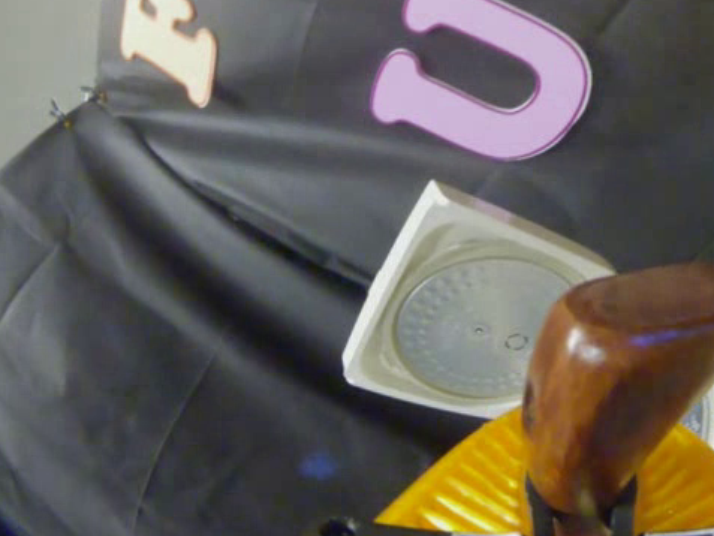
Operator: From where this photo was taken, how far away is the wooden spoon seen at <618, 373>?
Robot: Approx. 5.8 cm.
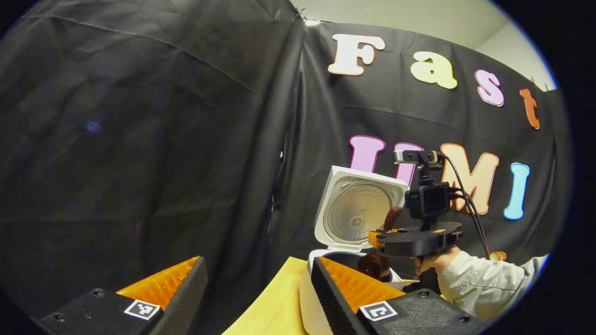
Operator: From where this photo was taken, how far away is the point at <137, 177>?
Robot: Approx. 28.1 cm.
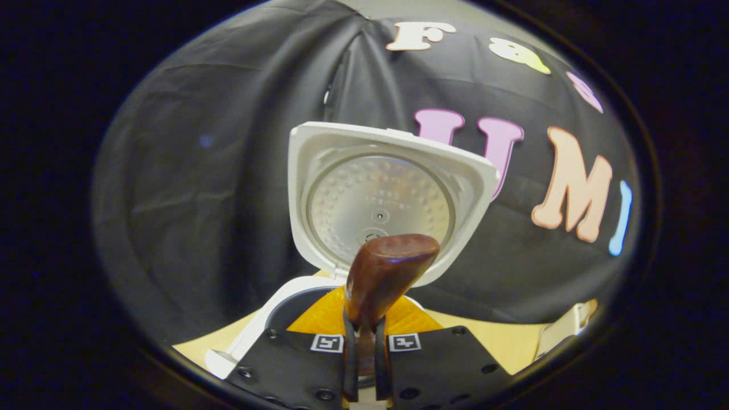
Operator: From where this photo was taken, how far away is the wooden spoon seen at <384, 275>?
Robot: Approx. 6.3 cm.
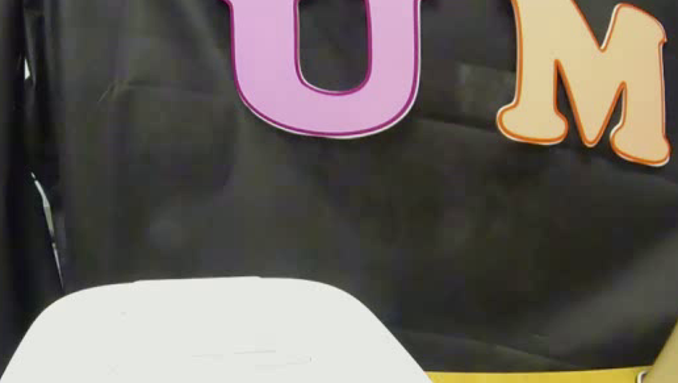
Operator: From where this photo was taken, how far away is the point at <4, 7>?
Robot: Approx. 43.8 cm.
